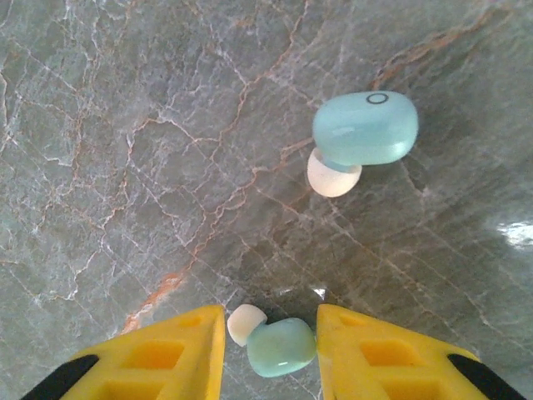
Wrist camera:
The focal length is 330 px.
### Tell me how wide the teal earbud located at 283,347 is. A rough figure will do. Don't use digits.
Two centimetres

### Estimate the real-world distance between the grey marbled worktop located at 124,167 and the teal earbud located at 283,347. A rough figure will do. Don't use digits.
Eight centimetres

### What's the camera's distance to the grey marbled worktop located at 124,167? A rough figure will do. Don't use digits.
Eleven centimetres

